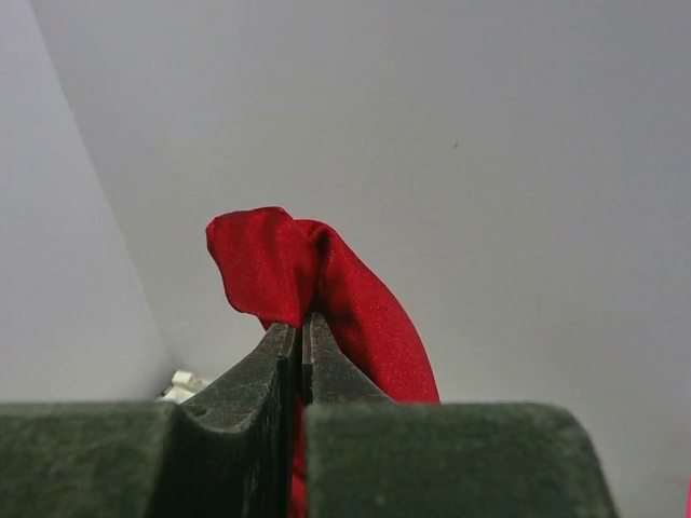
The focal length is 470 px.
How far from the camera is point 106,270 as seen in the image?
763 mm

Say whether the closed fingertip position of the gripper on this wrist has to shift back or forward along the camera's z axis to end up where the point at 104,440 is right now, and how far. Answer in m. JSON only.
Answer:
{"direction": "back", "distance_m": 0.117}

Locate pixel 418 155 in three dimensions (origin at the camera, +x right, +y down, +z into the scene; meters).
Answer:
(0.074, -0.107, 0.489)

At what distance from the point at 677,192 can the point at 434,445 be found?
0.47m

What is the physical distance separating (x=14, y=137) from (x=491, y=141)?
606 mm

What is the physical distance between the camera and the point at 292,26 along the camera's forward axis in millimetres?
471

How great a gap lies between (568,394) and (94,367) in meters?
0.72

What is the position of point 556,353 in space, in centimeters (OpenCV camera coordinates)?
(23.8, 10.7, 54.0)

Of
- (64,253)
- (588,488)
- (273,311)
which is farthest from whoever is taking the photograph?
(64,253)

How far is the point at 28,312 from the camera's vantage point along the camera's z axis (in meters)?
0.65

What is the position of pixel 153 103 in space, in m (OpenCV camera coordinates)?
(-0.252, -0.205, 0.601)

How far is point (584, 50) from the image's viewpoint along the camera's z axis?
1.258 ft

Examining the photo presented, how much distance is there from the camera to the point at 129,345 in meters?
0.83

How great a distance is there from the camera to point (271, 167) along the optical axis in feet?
1.89

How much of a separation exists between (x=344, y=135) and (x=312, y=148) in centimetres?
4.6

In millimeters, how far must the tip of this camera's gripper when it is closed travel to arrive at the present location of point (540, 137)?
364

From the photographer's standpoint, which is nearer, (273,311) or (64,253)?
(273,311)

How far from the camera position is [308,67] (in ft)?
1.60

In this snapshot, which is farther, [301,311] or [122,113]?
[122,113]

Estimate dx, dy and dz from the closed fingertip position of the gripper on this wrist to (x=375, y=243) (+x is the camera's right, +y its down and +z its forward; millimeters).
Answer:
(49, -38, 419)

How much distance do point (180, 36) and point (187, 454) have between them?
59.3 centimetres

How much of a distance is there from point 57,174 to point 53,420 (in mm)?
765

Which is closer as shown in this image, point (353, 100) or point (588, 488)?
point (588, 488)

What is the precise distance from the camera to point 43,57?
2.043 ft

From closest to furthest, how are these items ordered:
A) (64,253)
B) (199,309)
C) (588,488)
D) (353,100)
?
1. (588,488)
2. (353,100)
3. (64,253)
4. (199,309)

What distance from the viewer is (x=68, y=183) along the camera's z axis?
683mm

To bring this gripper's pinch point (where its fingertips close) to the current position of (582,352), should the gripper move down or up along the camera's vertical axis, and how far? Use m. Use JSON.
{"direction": "down", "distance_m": 0.083}
